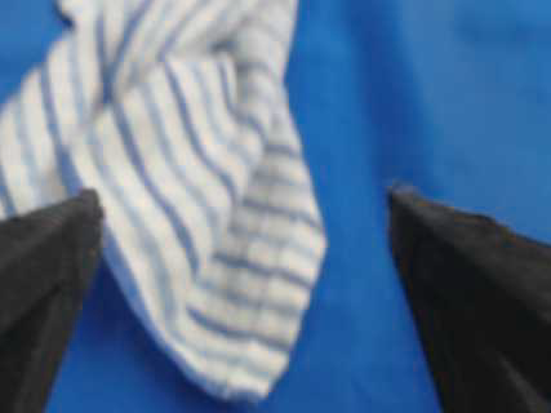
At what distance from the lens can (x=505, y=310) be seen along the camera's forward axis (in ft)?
0.350

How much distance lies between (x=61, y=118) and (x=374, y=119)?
0.151 m

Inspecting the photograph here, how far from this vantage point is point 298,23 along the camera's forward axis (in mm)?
435

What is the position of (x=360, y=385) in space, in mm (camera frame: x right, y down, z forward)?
(35, 73, 341)

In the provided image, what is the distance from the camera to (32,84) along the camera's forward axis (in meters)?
0.384

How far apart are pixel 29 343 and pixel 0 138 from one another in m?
0.250

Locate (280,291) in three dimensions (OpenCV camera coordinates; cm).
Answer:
(0.2, 3.5, 34.4)

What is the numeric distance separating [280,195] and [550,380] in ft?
0.907

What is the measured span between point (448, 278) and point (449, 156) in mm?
276

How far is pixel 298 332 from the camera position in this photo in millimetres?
346

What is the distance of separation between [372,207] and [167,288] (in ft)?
0.339

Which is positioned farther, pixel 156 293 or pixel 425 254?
pixel 156 293

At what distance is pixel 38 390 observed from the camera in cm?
13.3

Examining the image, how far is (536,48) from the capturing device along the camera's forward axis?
1.435 feet

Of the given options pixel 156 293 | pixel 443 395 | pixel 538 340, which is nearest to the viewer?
pixel 538 340

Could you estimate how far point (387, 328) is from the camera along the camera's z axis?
351 mm

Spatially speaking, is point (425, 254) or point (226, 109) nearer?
point (425, 254)

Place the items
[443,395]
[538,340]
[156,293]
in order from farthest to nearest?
1. [156,293]
2. [443,395]
3. [538,340]

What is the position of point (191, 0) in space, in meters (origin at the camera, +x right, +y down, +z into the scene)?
(-0.043, -0.107, 0.422)

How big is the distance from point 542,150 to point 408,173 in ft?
0.228

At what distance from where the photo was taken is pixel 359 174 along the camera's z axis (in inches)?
15.28

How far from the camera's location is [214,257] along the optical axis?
35.6cm
